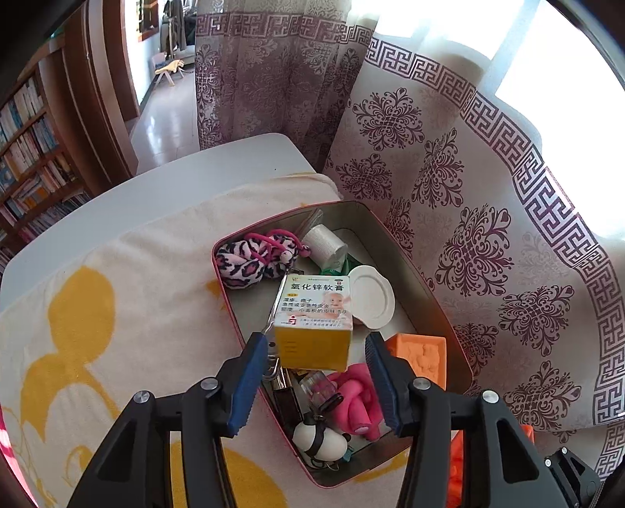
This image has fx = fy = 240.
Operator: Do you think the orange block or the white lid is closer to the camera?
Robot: the orange block
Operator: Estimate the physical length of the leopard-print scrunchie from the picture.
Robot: 90 mm
